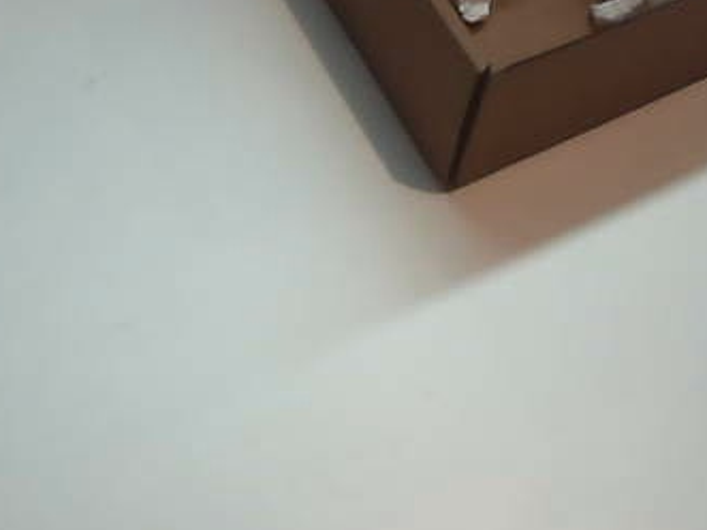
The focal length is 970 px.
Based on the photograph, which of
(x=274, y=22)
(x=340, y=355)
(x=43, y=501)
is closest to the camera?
(x=43, y=501)

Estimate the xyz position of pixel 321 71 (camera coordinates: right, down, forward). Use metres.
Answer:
(-0.011, -0.065, 0.335)

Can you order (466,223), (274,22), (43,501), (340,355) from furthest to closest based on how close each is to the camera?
1. (274,22)
2. (466,223)
3. (340,355)
4. (43,501)

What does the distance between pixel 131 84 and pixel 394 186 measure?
0.091 m

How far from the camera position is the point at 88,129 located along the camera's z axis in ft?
1.043

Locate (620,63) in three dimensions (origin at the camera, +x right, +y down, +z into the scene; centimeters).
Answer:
(8.1, -6.1, 29.8)

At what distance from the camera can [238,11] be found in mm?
342

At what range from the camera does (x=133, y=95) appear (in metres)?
0.325

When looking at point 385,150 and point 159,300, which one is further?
point 385,150

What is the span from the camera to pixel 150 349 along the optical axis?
28.9 centimetres

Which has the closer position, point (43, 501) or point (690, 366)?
point (43, 501)

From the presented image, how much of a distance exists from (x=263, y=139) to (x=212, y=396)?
0.088 m

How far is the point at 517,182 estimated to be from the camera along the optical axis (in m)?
0.323

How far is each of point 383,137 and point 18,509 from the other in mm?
161

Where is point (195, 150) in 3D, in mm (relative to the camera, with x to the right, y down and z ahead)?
(-50, -36, 318)

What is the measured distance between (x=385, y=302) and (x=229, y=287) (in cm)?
4.8

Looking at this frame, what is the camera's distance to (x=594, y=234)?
1.043 feet

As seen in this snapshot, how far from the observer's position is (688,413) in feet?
0.964

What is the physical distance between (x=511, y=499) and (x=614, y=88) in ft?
0.442

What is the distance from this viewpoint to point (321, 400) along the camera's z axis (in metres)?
0.286

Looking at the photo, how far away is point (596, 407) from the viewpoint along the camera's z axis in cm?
29.2

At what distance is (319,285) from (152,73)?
9.2cm
